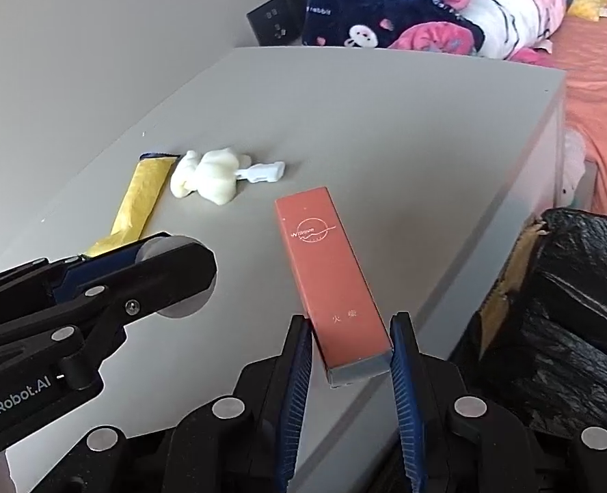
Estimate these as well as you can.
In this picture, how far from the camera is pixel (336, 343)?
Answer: About 4.5 in.
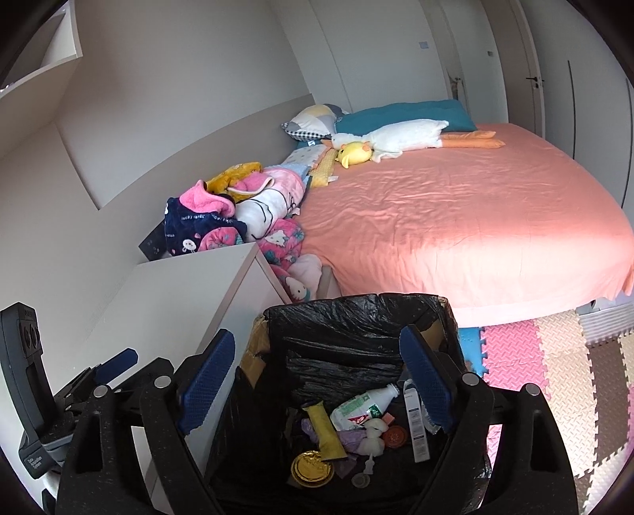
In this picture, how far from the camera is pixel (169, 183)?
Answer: About 29.3 in.
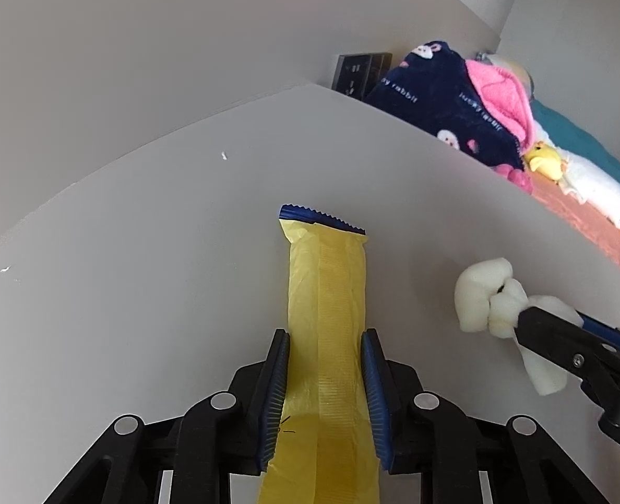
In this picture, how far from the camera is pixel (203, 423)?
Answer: About 2.6 in.
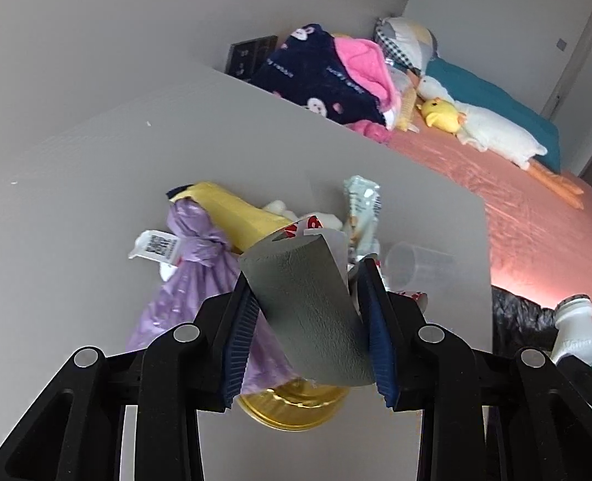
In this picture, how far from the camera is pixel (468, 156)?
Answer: About 51.2 in.
